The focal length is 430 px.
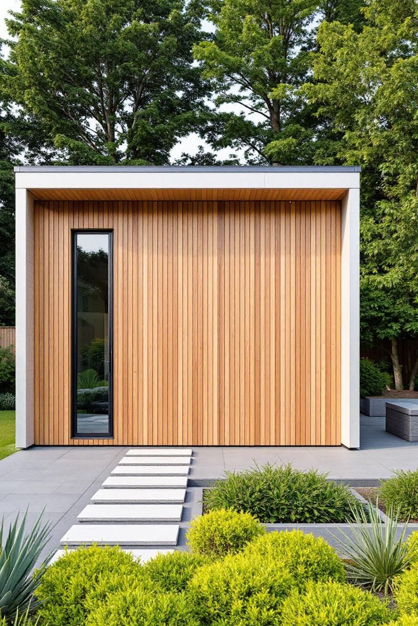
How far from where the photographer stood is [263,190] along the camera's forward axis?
5.95 meters

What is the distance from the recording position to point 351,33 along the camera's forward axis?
10.6 meters

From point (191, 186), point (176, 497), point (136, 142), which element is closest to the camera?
point (176, 497)

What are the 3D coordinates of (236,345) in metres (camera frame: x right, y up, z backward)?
(0.40, -0.48, -6.36)

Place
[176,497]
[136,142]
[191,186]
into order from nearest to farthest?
[176,497]
[191,186]
[136,142]

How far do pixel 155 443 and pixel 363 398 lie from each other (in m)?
4.85

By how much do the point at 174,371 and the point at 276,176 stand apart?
3091 millimetres

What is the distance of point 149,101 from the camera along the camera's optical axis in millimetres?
14409

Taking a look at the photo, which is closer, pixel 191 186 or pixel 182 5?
pixel 191 186

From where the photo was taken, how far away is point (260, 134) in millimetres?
13919

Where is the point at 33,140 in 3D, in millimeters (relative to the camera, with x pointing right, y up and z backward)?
(-6207, 6091, -15208)

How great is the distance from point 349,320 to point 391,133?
6.36 metres

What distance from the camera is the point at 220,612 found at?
6.15ft

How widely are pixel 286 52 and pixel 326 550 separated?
49.8ft

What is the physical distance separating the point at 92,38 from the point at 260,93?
5465 mm

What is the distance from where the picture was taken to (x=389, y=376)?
9831 millimetres

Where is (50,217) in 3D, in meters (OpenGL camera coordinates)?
(-2.33, 1.40, -6.32)

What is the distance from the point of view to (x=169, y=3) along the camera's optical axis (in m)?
14.2

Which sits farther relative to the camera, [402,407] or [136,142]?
[136,142]

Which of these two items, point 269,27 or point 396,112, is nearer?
point 396,112

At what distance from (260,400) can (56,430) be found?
2992 millimetres

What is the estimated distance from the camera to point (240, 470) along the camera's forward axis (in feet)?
16.2

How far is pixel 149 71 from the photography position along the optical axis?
14.2m
